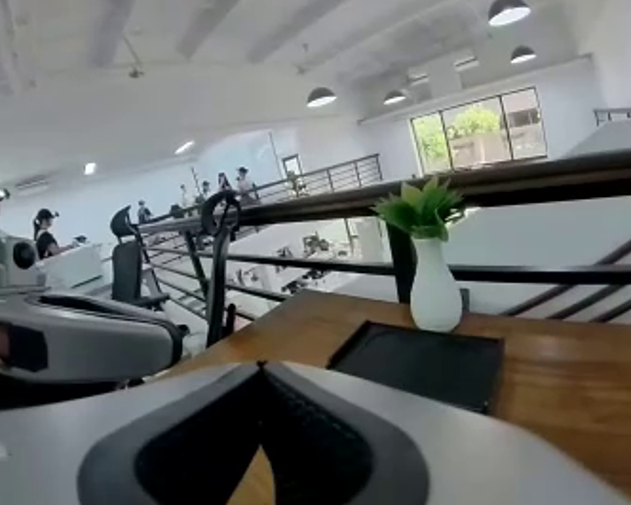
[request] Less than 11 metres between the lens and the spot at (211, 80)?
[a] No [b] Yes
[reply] b
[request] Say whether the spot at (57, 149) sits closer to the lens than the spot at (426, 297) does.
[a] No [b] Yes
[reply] a
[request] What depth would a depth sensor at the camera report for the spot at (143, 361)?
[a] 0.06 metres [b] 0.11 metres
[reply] b
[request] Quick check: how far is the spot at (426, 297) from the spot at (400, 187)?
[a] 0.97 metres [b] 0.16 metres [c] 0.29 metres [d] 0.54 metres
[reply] c
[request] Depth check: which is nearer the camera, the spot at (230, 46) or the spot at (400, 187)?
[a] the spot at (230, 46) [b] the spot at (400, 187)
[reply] b
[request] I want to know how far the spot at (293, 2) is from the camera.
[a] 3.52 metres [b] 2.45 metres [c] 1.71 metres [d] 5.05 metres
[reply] a
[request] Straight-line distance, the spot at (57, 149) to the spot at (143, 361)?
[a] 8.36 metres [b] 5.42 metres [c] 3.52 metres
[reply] b
